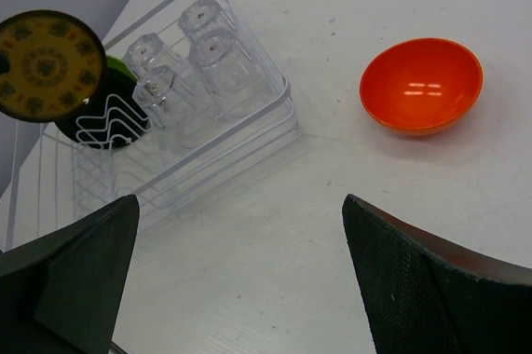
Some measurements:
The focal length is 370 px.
With the gripper held still, toward which side of the image should the small orange-red bowl located at (423, 83) be moved to come in line with it?
left
From the camera's view, to reach the yellow patterned plate located at (54, 53), which way must the small orange-red bowl located at (423, 83) travel horizontally?
left
